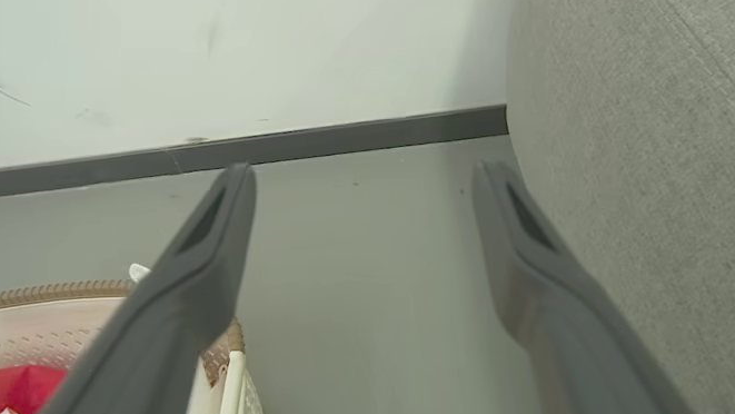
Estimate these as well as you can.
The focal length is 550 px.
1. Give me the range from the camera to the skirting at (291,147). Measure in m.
0.658m
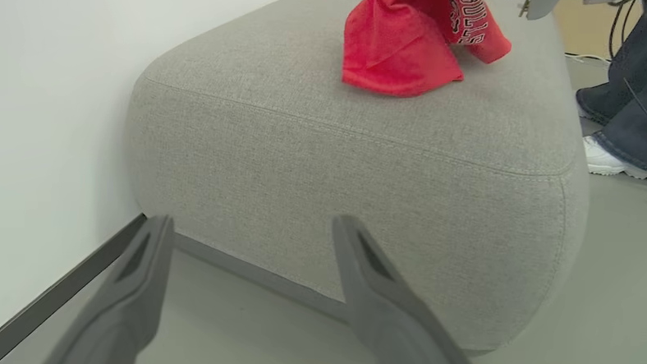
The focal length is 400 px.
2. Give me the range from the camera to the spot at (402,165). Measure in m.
0.409m
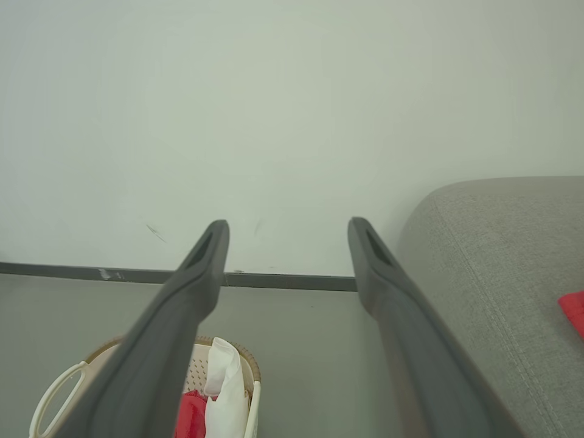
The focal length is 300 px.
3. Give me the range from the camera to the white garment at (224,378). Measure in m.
0.450m
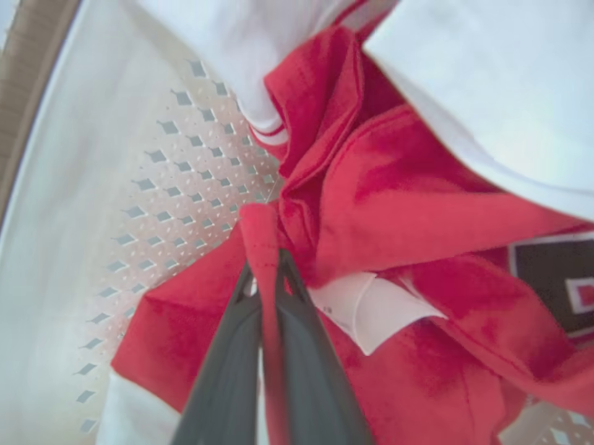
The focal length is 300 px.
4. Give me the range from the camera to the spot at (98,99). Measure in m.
0.093m
